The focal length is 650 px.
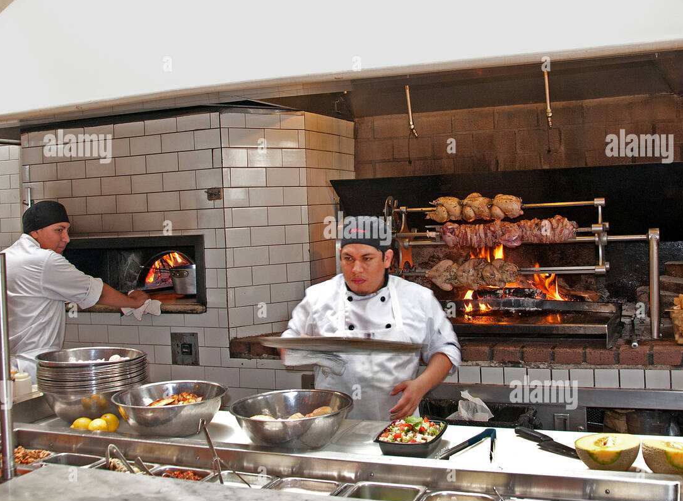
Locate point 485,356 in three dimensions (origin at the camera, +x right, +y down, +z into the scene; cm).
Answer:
(86, 64, 388)

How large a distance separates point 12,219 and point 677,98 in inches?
220

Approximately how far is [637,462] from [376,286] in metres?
1.54

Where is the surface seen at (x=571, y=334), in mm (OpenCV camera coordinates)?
(1347, 493, 3776)

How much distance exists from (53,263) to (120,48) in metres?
2.24

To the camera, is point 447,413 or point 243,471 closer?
point 243,471

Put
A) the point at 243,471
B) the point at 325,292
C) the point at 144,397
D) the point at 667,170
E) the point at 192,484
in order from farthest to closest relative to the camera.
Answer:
the point at 667,170, the point at 325,292, the point at 144,397, the point at 243,471, the point at 192,484

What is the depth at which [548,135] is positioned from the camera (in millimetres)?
4829

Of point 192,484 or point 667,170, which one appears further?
point 667,170

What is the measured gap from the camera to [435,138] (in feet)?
16.8

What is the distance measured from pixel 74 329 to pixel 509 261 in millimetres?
3445

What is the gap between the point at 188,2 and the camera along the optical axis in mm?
2075

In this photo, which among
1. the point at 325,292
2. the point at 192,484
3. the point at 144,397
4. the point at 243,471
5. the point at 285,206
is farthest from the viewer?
the point at 285,206

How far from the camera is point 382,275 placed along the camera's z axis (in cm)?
327

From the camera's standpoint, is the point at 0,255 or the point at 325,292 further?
the point at 325,292

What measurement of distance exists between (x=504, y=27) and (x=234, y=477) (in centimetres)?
154

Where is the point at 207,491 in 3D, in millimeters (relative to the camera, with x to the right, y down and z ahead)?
(-319, 577, 1561)

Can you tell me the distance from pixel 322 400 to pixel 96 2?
161 centimetres

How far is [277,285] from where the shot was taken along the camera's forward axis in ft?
15.9

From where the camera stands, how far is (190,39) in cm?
206

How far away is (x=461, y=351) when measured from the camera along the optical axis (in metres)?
3.92

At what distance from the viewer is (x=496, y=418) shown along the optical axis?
152 inches

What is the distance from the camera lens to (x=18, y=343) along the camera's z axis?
399 centimetres
